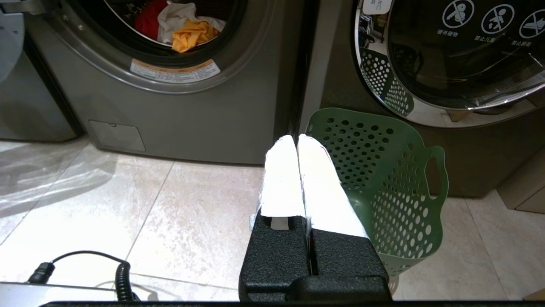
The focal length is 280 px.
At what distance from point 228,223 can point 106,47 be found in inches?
22.07

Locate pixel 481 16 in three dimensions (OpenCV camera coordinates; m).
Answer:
(0.392, -0.259, 0.516)

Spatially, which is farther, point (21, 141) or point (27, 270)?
point (21, 141)

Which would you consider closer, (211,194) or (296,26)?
(296,26)

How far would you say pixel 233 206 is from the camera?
0.83 meters

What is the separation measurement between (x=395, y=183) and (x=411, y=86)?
24.2cm

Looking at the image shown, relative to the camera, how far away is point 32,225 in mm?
751

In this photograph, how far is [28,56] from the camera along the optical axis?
742 millimetres

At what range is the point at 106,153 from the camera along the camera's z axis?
0.94m

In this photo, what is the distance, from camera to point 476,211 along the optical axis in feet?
2.88

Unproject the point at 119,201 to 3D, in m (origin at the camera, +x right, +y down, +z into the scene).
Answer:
(-0.460, 0.139, 0.821)

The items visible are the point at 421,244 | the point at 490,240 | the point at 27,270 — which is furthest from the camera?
the point at 490,240

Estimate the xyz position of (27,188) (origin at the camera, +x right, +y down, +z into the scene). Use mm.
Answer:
(-746, 104, 832)

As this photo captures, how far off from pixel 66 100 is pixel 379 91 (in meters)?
0.94

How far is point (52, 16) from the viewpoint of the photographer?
0.63 metres

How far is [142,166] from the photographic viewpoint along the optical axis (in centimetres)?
91.7

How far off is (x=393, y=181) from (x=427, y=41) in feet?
1.12

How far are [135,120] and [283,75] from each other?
460 millimetres

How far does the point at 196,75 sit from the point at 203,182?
0.34 m

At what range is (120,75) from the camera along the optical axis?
722 millimetres

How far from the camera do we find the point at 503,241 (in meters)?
0.81

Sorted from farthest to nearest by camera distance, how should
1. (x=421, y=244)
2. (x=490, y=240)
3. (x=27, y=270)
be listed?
1. (x=490, y=240)
2. (x=27, y=270)
3. (x=421, y=244)
